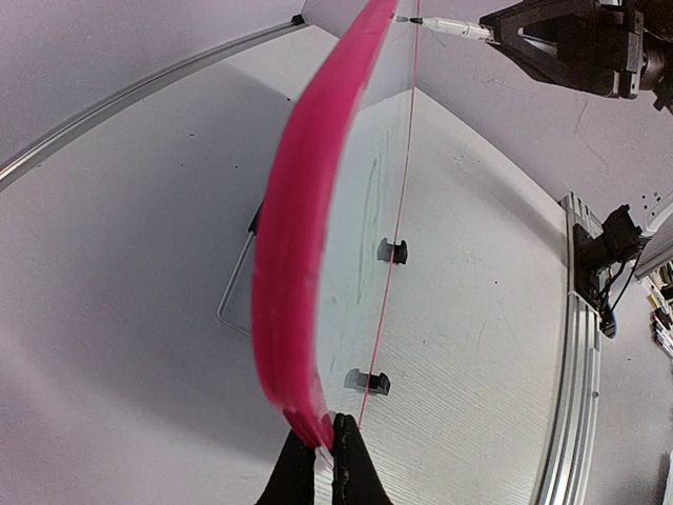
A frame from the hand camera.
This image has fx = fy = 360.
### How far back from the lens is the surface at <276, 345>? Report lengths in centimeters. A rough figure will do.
I'd say 5 centimeters.

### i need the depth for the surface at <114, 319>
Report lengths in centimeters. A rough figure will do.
I'd say 26 centimeters.

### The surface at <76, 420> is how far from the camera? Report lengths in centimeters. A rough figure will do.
About 21 centimeters from the camera.

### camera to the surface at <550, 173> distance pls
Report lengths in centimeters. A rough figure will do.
Estimated at 69 centimeters.

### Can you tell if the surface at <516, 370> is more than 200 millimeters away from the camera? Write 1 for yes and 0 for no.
1

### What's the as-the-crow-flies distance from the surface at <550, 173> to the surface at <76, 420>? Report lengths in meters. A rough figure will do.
Roughly 0.91 meters.

